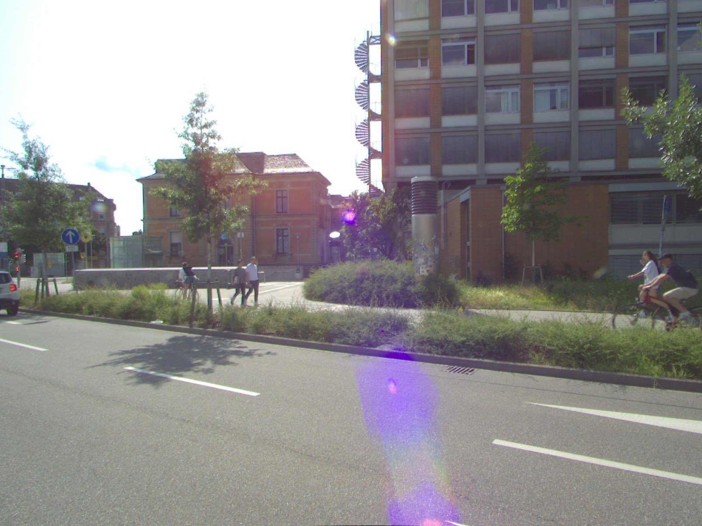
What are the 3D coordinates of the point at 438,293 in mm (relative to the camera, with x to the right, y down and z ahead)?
(2827, 960, 13821)

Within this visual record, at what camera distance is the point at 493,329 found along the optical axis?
7.26 meters

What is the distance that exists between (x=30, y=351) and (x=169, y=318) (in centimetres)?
391

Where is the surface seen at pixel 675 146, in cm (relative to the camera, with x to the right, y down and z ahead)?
(424, -147, 551)

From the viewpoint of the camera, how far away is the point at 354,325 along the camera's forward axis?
8741 mm

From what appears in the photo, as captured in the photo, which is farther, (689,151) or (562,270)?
(562,270)

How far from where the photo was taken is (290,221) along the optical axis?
154ft

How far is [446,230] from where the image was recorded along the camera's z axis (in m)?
27.9

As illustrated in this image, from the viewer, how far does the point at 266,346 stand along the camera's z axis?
29.5ft

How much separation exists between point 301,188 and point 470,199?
28.2 m

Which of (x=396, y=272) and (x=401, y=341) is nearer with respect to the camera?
(x=401, y=341)

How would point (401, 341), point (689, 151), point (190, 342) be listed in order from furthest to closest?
point (190, 342)
point (401, 341)
point (689, 151)

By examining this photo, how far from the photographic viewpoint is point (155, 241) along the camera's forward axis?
41.2m

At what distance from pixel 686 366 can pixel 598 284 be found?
450 inches

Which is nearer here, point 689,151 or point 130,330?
point 689,151

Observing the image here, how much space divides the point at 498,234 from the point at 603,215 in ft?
15.8

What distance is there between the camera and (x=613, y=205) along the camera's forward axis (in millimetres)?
20127

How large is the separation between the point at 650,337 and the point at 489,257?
15137mm

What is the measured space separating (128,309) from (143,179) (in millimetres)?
40503

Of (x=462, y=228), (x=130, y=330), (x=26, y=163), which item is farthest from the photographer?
(x=462, y=228)

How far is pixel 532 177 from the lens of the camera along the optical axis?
51.5 feet

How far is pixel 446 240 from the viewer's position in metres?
27.8

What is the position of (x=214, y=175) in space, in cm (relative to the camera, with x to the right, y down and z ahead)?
(-374, -230, 1199)
